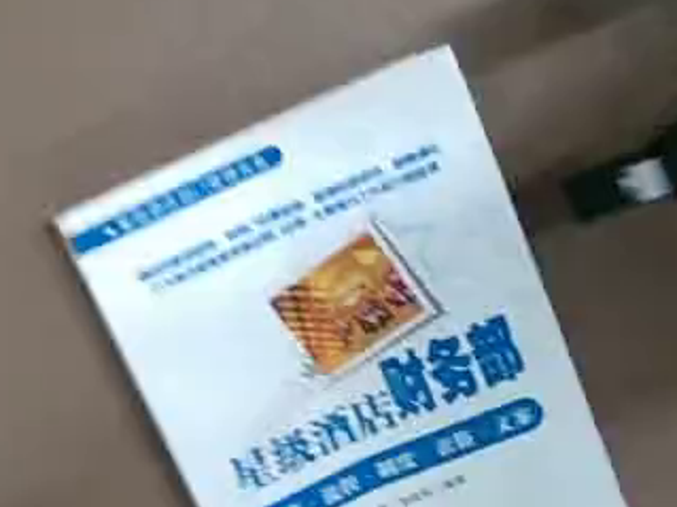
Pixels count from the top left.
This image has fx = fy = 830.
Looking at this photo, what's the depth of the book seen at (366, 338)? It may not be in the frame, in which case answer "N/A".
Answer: 35.1 cm.
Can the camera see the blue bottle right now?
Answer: No.
